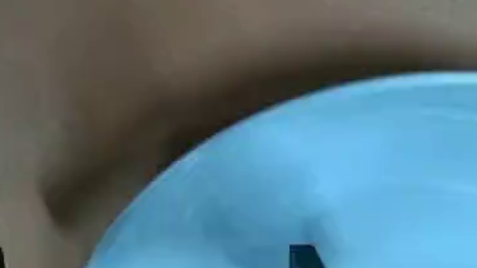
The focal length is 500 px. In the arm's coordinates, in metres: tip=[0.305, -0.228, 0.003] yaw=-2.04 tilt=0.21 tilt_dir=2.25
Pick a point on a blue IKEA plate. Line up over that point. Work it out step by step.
Blue IKEA plate: pixel (434, 186)
Going straight down, the gripper lands at: (151, 254)
Gap right in the picture ~ 0.080 m
Gap up in the picture ~ 0.030 m
Picture right, in the arm's axes = (cos(yaw), sin(yaw)) = (cos(-2.04), sin(-2.04)) = (-0.452, -0.892)
Picture up, in the arm's axes = (-sin(yaw), cos(yaw)) = (0.892, -0.452)
Move = gap right * picture right + gap up * picture up = 0.080 * (-0.452, -0.892) + 0.030 * (0.892, -0.452) = (-0.009, -0.085) m
Goal = tip + move = (0.305, -0.228) + (-0.009, -0.085) = (0.296, -0.313) m
Distance to move = sqrt((-0.009)**2 + (-0.085)**2) = 0.085 m
Lined up already (within 0.02 m)? 0.085 >= 0.02, so no
